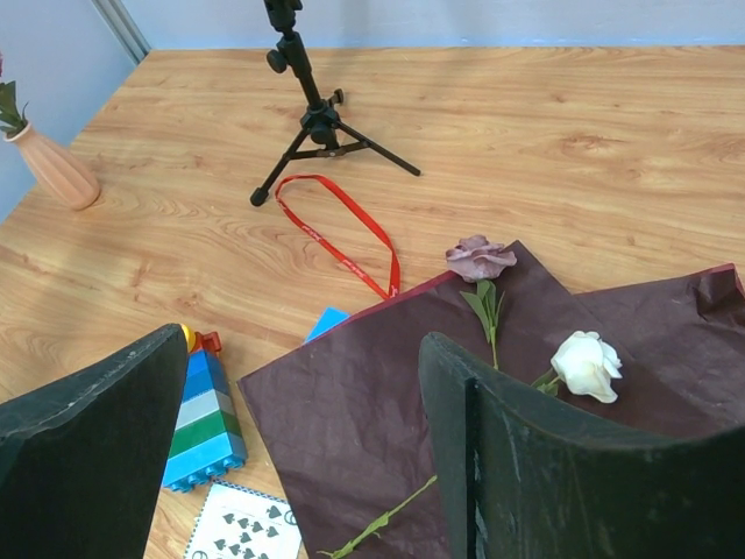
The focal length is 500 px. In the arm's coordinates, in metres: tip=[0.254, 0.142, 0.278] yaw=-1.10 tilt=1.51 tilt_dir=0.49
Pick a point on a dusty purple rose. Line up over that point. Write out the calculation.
Dusty purple rose: at (479, 259)
Going straight down, the gripper lands at: (426, 512)
Gap right in the picture: about 0.070 m
Gap up in the picture: about 0.180 m
Picture right, in the arm's axes = (cos(yaw), sin(yaw)) = (cos(-1.10), sin(-1.10)) = (0.454, -0.891)
Picture up, in the arm's axes = (-sin(yaw), cos(yaw)) = (0.891, 0.454)
Move = gap right * picture right + gap up * picture up = 0.070 * (0.454, -0.891) + 0.180 * (0.891, 0.454) = (0.192, 0.019) m
New position = tip + move = (0.254, 0.142) + (0.192, 0.019) = (0.446, 0.161) m
Length of the move = sqrt(0.192^2 + 0.019^2) = 0.193 m
Lined up before moving (within 0.02 m)? 0.193 >= 0.02, so no
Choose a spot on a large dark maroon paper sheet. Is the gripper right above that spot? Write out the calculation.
Large dark maroon paper sheet: at (334, 398)
Going straight down, the gripper lands at: (426, 512)
Gap right in the picture: about -0.060 m
Gap up in the picture: about 0.083 m
Picture right, in the arm's axes = (cos(yaw), sin(yaw)) = (cos(-1.10), sin(-1.10)) = (0.454, -0.891)
Picture up, in the arm's axes = (-sin(yaw), cos(yaw)) = (0.891, 0.454)
Move = gap right * picture right + gap up * picture up = -0.060 * (0.454, -0.891) + 0.083 * (0.891, 0.454) = (0.047, 0.091) m
New position = tip + move = (0.254, 0.142) + (0.047, 0.091) = (0.301, 0.233) m
Length of the move = sqrt(0.047^2 + 0.091^2) = 0.102 m
Lined up (within 0.02 m)? 0.102 >= 0.02, so no
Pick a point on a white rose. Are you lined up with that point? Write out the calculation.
White rose: at (584, 360)
Going straight down, the gripper lands at: (426, 512)
Gap right in the picture: about 0.122 m
Gap up in the picture: about 0.079 m
Picture right, in the arm's axes = (cos(yaw), sin(yaw)) = (cos(-1.10), sin(-1.10)) = (0.454, -0.891)
Picture up, in the arm's axes = (-sin(yaw), cos(yaw)) = (0.891, 0.454)
Move = gap right * picture right + gap up * picture up = 0.122 * (0.454, -0.891) + 0.079 * (0.891, 0.454) = (0.126, -0.073) m
New position = tip + move = (0.254, 0.142) + (0.126, -0.073) = (0.380, 0.069) m
Length of the move = sqrt(0.126^2 + (-0.073)^2) = 0.146 m
Lined up (within 0.02 m)? 0.146 >= 0.02, so no
